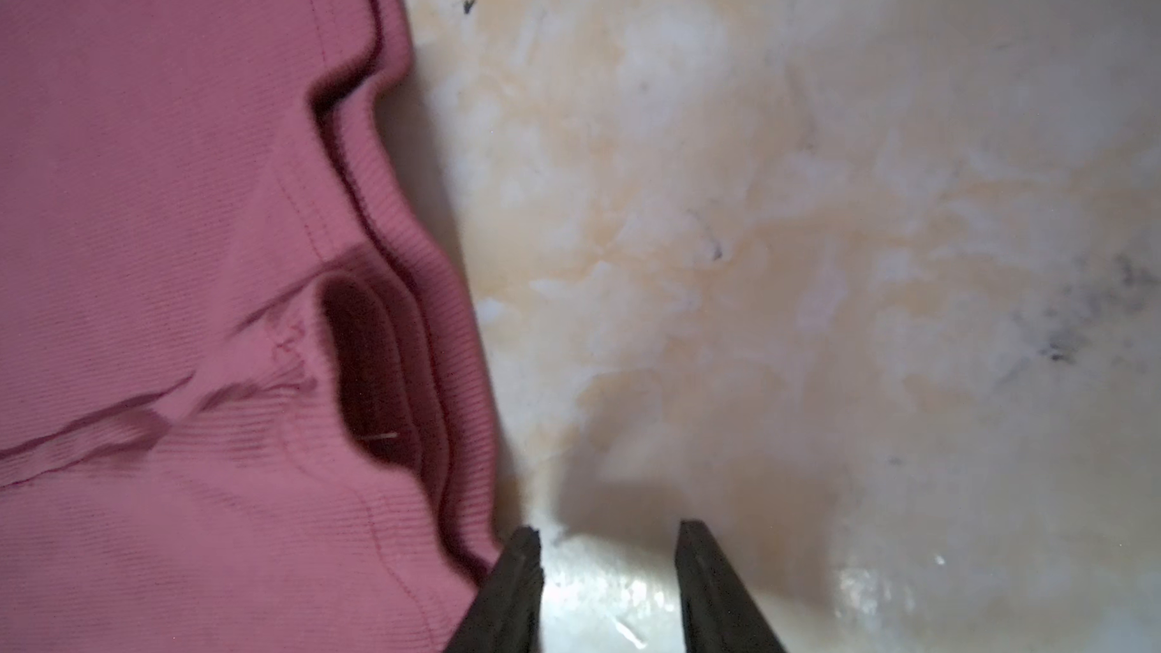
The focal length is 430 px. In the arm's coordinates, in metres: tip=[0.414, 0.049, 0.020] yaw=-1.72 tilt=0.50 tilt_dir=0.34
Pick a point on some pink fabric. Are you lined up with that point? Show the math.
Pink fabric: pixel (232, 314)
Spot straight below the gripper: (611, 542)
Error right in the picture: about -0.105 m
Error up in the picture: about 0.051 m
Picture right, in the arm's axes = (cos(yaw), sin(yaw)) = (cos(-1.72), sin(-1.72)) = (-0.149, -0.989)
Picture up, in the arm's axes = (-sin(yaw), cos(yaw)) = (0.989, -0.149)
Move = error right * picture right + error up * picture up = -0.105 * (-0.149, -0.989) + 0.051 * (0.989, -0.149) = (0.066, 0.096) m
New position = tip + move = (0.414, 0.049) + (0.066, 0.096) = (0.480, 0.145) m
Length of the move = sqrt(0.066^2 + 0.096^2) = 0.116 m
Lined up (within 0.02 m)? 0.116 >= 0.02, so no
